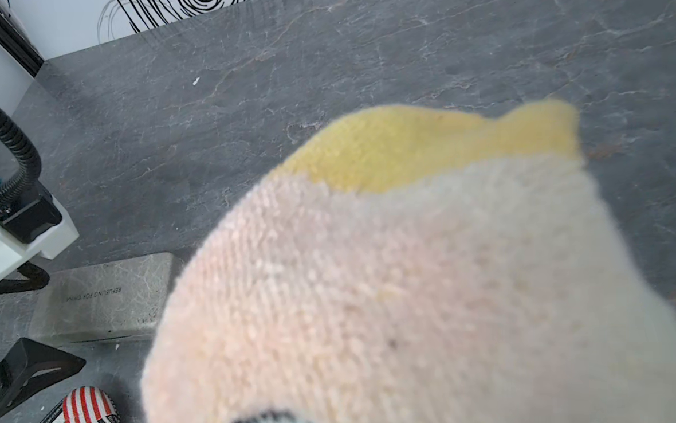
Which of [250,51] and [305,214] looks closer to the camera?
[305,214]

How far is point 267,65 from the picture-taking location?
46.3 cm

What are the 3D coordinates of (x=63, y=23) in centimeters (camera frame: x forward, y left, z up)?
(65.3, 50.3, 32.6)

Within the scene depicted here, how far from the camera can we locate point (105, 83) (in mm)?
561

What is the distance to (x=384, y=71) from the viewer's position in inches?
15.86

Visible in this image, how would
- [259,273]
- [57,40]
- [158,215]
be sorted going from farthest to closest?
[57,40] → [158,215] → [259,273]

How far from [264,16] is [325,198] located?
51.3cm

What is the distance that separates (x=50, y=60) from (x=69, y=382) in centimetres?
64.1

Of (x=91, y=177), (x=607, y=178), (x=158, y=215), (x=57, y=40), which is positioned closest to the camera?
(x=607, y=178)

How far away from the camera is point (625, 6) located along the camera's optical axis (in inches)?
14.46

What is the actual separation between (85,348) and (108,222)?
0.459 ft

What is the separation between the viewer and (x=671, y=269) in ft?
0.852

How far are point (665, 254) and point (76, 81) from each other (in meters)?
0.743

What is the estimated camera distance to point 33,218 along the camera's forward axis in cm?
20.9

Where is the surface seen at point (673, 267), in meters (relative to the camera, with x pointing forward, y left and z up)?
(0.260, -0.179, -0.032)

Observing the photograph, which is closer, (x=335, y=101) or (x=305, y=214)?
(x=305, y=214)

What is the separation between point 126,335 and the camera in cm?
29.2

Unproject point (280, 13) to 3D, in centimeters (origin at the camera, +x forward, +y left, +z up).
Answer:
(50.7, 7.7, 22.7)

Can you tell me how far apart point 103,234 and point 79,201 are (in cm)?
8.2

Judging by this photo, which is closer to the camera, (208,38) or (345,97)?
(345,97)

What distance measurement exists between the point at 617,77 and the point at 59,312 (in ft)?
1.575

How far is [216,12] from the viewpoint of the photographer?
561mm

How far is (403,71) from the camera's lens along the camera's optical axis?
39.5cm
